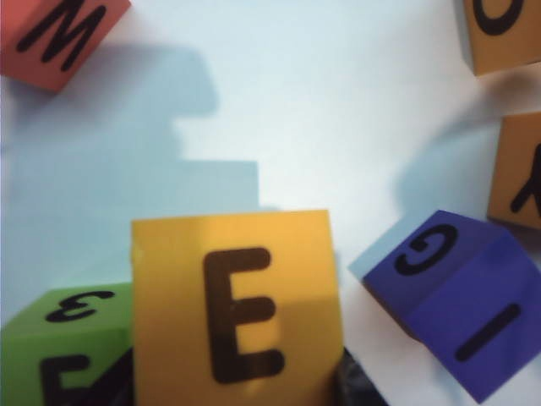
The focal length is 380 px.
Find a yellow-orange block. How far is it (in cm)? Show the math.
Pixel: (237, 326)
Endpoints: (134, 315), (338, 307)
Apparent size = √((338 - 134)² + (315 - 307)²) = 204 px
Real size ≈ 4.8 cm
Distance = focal length · real size / apparent size = 380 · 4.8 / 204 = 8.9 cm
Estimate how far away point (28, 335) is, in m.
0.132
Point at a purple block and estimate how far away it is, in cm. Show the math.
Pixel: (459, 283)
Endpoints: (422, 341), (523, 250)
Apparent size = √((523 - 422)² + (341 - 250)²) = 136 px
Real size ≈ 5.1 cm
Distance = focal length · real size / apparent size = 380 · 5.1 / 136 = 14.2 cm
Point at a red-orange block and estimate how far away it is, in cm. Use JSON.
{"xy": [49, 35], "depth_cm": 13.3}
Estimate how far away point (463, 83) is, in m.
0.184
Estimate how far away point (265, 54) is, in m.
0.173
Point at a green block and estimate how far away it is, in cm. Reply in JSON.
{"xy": [64, 340], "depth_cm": 13.2}
